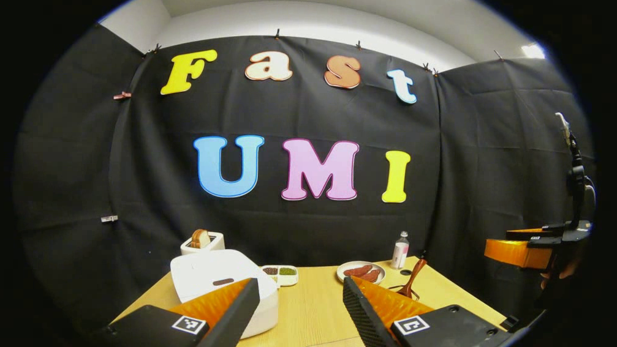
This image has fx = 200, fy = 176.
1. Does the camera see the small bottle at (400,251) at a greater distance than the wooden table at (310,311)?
yes
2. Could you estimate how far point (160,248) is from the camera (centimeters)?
roughly 71 cm
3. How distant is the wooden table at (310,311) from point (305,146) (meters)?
roughly 0.73 m
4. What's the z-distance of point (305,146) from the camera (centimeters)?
roughly 87 cm
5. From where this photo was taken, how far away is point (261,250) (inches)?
roughly 32 in
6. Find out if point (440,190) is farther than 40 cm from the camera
yes
